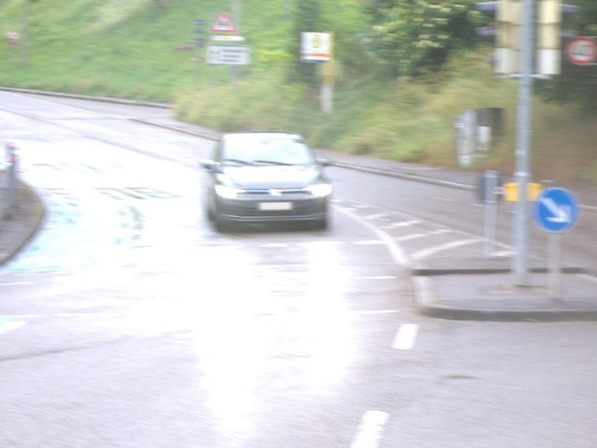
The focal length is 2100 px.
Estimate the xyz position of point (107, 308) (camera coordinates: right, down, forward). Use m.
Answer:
(-1.85, 0.81, 20.38)

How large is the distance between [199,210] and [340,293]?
42.2 ft

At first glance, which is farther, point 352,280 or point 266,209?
point 266,209

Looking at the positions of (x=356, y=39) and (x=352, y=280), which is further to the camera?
(x=356, y=39)

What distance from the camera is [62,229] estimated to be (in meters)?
30.7

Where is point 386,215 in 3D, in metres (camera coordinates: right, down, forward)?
(1.37, -0.13, 32.50)

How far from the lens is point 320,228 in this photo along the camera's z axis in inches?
1187

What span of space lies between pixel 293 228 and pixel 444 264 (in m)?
6.18

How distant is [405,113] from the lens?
189 feet

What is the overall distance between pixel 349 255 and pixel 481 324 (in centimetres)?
882

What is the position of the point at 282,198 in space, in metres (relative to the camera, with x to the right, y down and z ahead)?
(-0.23, -0.38, 31.40)

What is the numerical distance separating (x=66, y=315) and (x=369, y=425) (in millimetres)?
8290

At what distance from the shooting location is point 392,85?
2449 inches

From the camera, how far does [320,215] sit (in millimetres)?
32482

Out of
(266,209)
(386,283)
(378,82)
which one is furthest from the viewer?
(378,82)

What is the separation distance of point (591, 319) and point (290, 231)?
39.7ft

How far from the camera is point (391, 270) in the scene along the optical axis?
2431 centimetres

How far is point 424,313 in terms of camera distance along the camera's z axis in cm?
1913

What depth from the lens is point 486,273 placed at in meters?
23.4

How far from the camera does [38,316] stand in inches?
771

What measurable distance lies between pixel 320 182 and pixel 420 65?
111 ft

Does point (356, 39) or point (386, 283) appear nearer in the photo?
point (386, 283)

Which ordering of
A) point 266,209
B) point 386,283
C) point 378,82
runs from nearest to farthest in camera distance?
point 386,283, point 266,209, point 378,82
